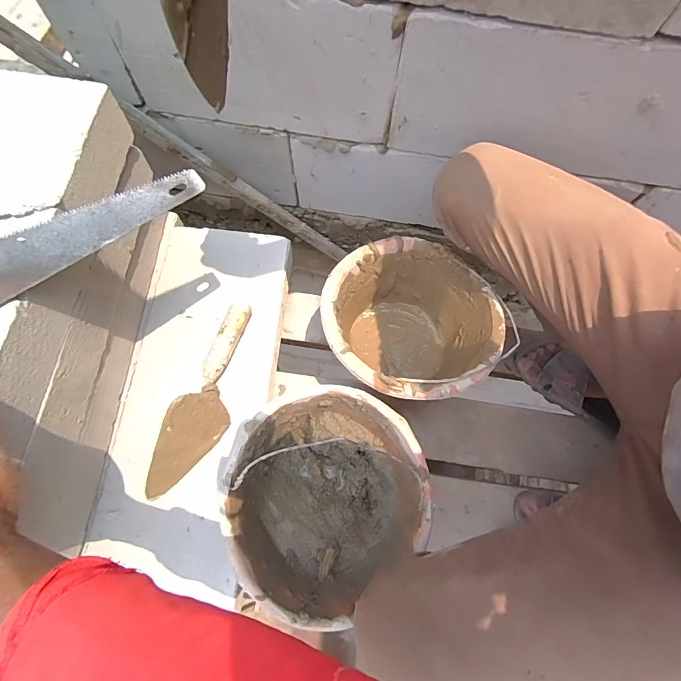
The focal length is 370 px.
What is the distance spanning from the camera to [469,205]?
496 mm

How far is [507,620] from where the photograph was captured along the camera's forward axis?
0.283 metres

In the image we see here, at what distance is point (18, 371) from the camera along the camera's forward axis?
350 millimetres

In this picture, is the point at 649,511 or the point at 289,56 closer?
the point at 649,511

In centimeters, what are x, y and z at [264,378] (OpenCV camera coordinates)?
(-11.9, 5.9, 58.3)

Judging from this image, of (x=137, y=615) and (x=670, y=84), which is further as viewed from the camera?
(x=670, y=84)

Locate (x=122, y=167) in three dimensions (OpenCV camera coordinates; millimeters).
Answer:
(-276, -219, 473)

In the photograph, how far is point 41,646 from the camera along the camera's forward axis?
6.86 inches

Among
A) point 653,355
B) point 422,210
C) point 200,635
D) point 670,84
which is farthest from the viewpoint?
point 422,210

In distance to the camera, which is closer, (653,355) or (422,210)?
(653,355)

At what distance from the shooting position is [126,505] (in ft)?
1.638

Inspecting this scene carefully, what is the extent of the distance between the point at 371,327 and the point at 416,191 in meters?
0.280

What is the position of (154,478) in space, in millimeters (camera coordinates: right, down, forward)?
(-245, 182, 493)

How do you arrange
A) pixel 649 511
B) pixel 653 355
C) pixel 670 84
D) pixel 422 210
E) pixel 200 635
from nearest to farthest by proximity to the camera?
pixel 200 635 < pixel 649 511 < pixel 653 355 < pixel 670 84 < pixel 422 210

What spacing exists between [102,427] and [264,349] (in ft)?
0.794

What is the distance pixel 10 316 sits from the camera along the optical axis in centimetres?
34.0

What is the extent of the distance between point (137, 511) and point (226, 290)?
337 mm

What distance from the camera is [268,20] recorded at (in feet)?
1.525

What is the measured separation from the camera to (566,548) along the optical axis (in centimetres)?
33.1

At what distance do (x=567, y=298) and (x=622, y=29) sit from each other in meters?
0.299

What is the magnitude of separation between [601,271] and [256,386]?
48.0cm

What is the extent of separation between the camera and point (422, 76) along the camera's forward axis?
1.645 feet

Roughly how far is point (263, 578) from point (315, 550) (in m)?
0.093
